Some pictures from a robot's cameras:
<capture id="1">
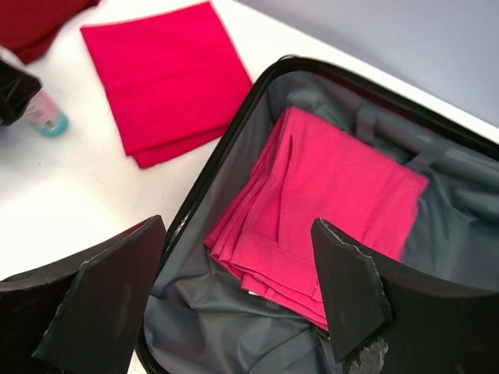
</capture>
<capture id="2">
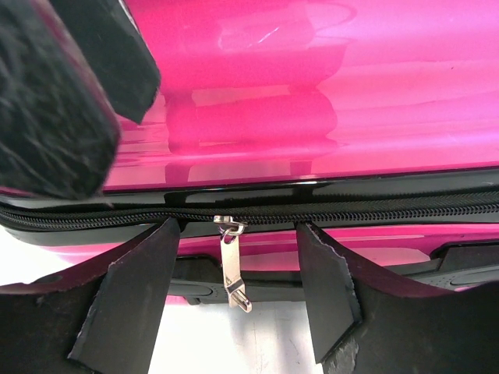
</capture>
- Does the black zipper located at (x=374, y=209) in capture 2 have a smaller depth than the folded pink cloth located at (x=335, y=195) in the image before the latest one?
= yep
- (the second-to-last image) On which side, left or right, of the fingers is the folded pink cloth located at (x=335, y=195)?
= right
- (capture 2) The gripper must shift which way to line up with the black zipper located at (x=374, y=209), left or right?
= right
